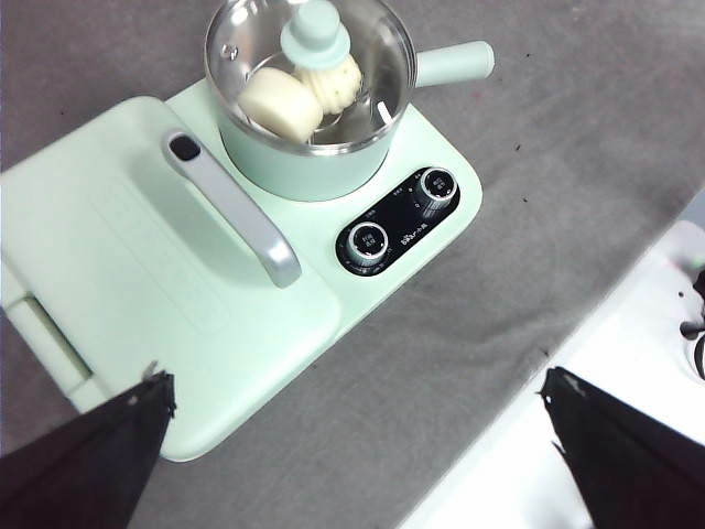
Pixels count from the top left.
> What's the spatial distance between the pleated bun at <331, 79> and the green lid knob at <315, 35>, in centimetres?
Approximately 4 centimetres.
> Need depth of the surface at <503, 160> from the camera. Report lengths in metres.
I'd say 0.54 metres.
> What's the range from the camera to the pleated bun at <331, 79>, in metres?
Close to 0.37 metres.
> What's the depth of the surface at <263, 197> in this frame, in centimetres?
Depth: 43 centimetres.
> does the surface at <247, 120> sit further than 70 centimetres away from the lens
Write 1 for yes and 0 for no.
0
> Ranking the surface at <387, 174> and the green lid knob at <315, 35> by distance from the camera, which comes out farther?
I think the surface at <387, 174>.
